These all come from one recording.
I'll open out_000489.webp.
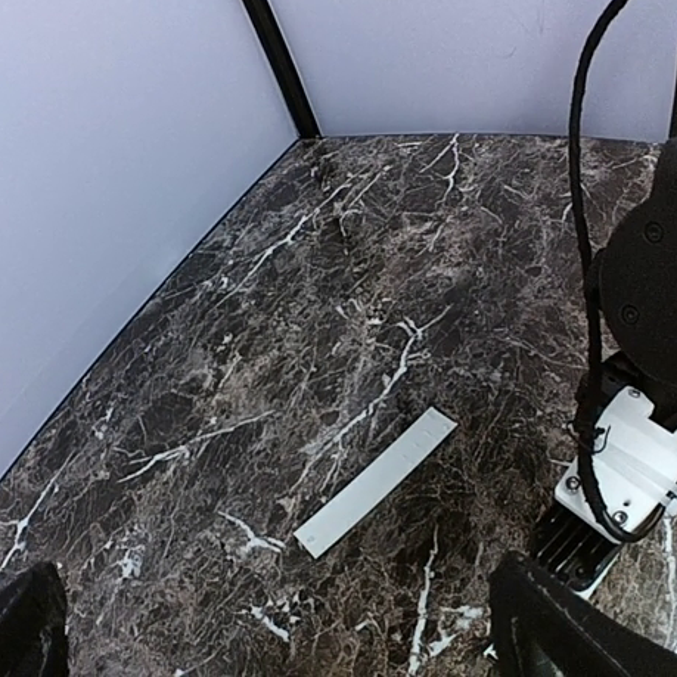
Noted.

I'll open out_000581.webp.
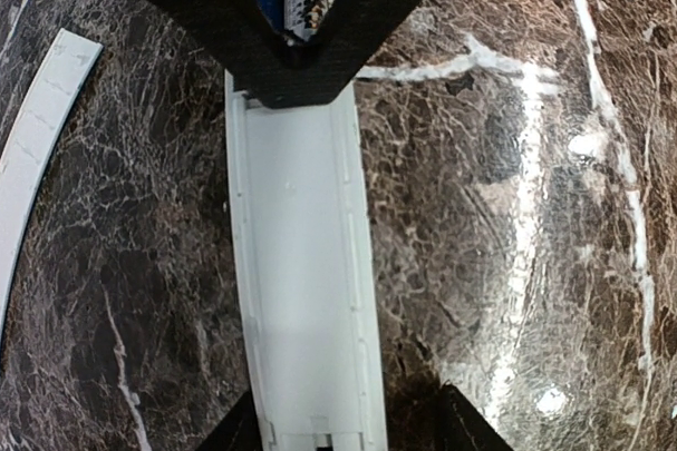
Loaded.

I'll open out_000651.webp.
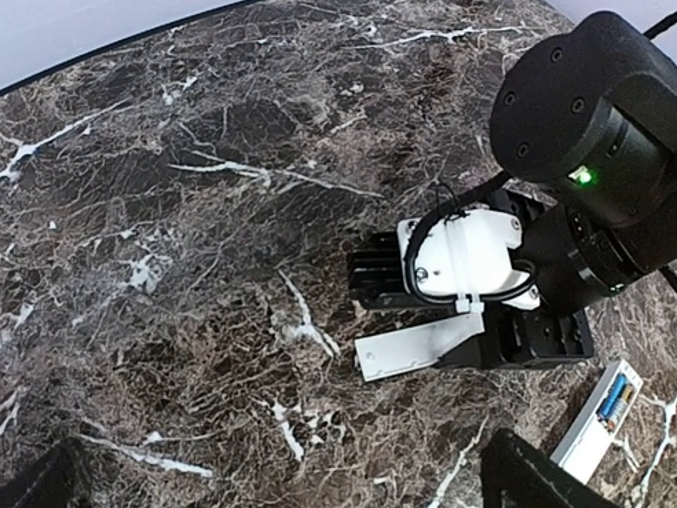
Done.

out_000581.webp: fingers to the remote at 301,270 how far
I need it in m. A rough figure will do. 0.04 metres
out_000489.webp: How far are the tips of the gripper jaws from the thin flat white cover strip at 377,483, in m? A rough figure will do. 0.29 metres
